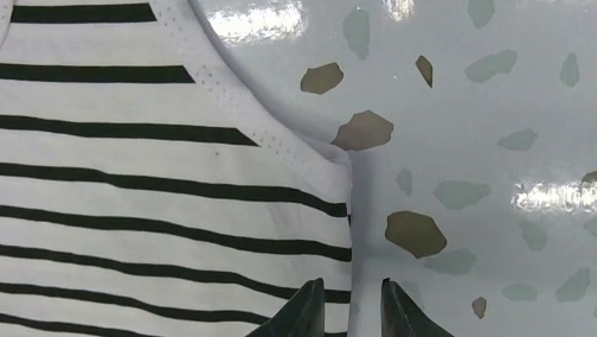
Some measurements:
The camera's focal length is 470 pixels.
1. How far in front of the tool tip does the striped cloth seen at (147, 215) sit along the gripper's axis, ignoring sideways offset (mm)? Use a full sentence.
Along the tool axis, the striped cloth sits beyond the tool tip by 36 millimeters.
2. what's the side-to-side gap from the fingers to the striped cloth
Give it in mm. Use a full sentence.
The sideways correction needed to align the end effector with the striped cloth is 77 millimeters to the left.
